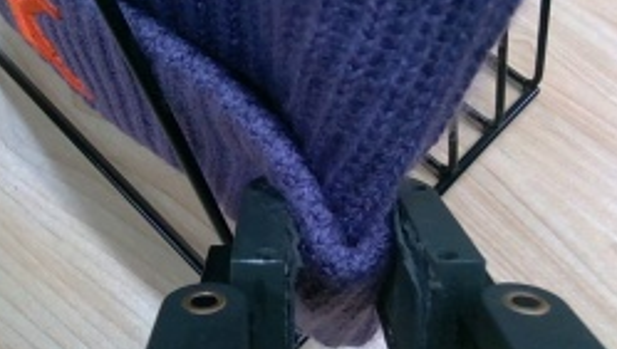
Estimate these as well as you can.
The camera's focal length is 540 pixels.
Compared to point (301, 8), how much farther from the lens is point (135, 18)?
2.3 cm
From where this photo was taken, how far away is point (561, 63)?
25.0 cm
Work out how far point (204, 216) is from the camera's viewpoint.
19.4 cm
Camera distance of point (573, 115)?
23.7 cm
